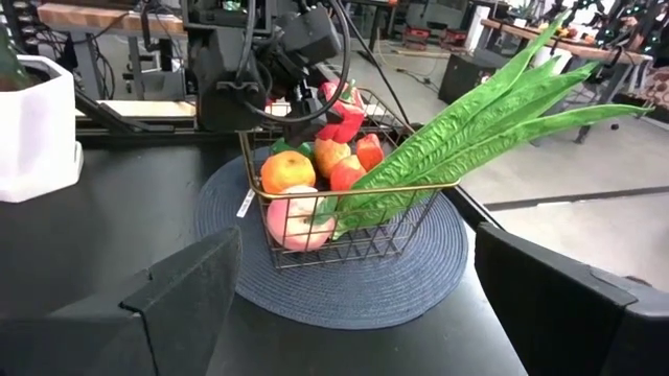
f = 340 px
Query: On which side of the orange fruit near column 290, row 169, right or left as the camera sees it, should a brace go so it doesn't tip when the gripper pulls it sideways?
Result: right
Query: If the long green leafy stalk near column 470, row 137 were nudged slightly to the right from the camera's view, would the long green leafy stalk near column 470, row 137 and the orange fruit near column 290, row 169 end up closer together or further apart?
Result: further apart
